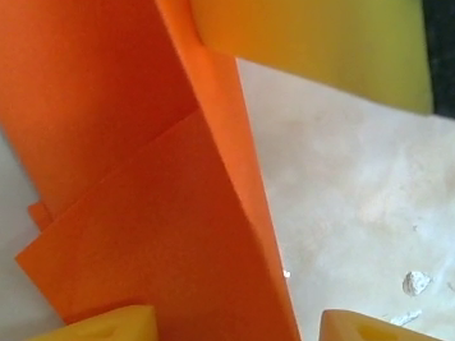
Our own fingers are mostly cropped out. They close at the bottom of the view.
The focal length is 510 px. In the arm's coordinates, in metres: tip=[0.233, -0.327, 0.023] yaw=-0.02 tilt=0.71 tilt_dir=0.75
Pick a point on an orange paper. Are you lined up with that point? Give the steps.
Orange paper: at (76, 15)
Spot straight below the gripper: (238, 332)
Offset right in the image ≈ -0.030 m
Offset up in the image ≈ 0.055 m
Image right, in the arm's axes = (cos(yaw), sin(yaw)) = (cos(-0.02), sin(-0.02)) = (1.000, -0.020)
Image up, in the arm's axes = (-sin(yaw), cos(yaw)) = (0.020, 1.000)
Move = offset right · image right + offset up · image up = -0.030 · (1.000, -0.020) + 0.055 · (0.020, 1.000) = (-0.029, 0.056) m
Target = tip + move = (0.233, -0.327) + (-0.029, 0.056) = (0.204, -0.271) m
Length of the move = √((-0.029)² + 0.056²) = 0.063 m
Lined up (within 0.02 m)? 0.063 ≥ 0.02, so no
